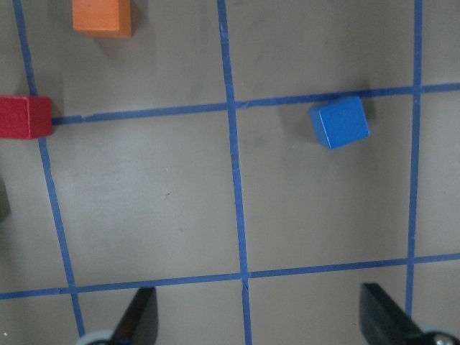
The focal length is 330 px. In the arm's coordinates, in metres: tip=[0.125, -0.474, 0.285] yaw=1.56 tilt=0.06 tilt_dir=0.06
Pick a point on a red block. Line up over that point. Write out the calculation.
Red block: at (24, 115)
Going straight down, the gripper lands at: (240, 182)
Offset right in the picture ≈ -0.246 m
Offset up in the picture ≈ 0.092 m
Picture right, in the arm's axes = (cos(yaw), sin(yaw)) = (cos(1.56), sin(1.56)) = (0.011, 1.000)
Picture up, in the arm's axes = (-sin(yaw), cos(yaw)) = (-1.000, 0.011)
Move = offset right * picture right + offset up * picture up = -0.246 * (0.011, 1.000) + 0.092 * (-1.000, 0.011) = (-0.095, -0.245) m
New position = tip + move = (0.125, -0.474) + (-0.095, -0.245) = (0.030, -0.719) m
Length of the move = sqrt((-0.095)^2 + (-0.245)^2) = 0.263 m
Lined up to begin with (within 0.02 m)? 0.263 >= 0.02, so no
